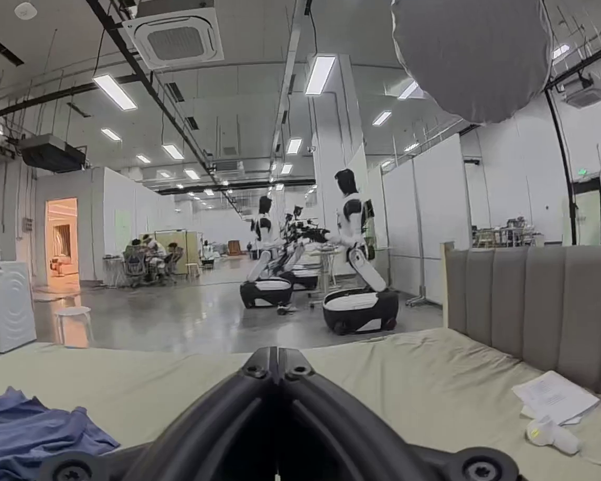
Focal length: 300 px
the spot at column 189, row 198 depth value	27.3 feet
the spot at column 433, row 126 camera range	29.6 feet
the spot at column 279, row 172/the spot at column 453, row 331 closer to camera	the spot at column 453, row 331
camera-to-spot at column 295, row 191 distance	28.1 feet
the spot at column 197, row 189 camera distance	26.6 feet
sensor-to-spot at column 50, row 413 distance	1.6 feet
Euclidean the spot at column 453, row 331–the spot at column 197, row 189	26.4 feet
